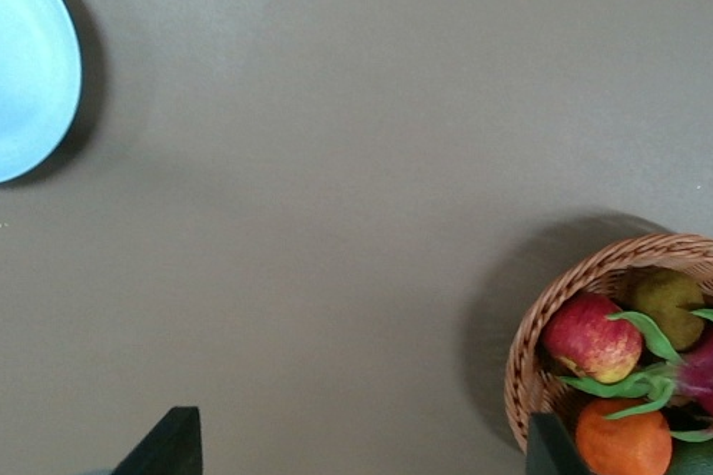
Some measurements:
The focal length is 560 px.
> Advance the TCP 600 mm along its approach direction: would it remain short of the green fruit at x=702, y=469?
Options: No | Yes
No
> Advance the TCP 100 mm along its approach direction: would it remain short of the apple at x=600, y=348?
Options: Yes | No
Yes
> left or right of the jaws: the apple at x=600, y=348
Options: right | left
right
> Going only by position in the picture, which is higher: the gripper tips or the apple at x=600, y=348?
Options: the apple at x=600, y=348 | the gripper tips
the apple at x=600, y=348
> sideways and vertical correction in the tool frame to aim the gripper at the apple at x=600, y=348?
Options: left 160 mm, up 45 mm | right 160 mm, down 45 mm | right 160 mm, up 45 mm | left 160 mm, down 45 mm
right 160 mm, down 45 mm
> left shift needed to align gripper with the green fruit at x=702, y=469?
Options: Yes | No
No
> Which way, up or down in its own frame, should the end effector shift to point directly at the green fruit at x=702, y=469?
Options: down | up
down
